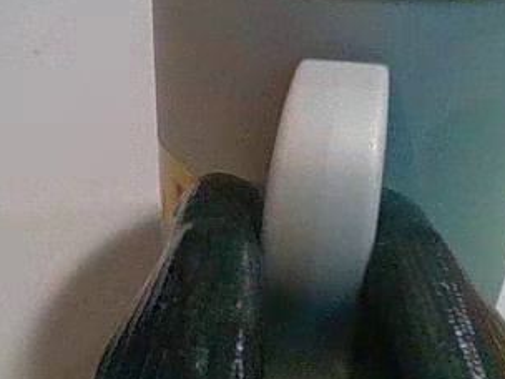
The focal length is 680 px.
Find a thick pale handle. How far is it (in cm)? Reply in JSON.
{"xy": [323, 225], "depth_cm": 7.1}
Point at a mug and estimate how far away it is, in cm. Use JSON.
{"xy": [369, 68], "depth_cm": 9.0}
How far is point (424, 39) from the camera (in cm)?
9.3
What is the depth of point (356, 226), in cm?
7.2
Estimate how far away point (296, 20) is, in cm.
9.4
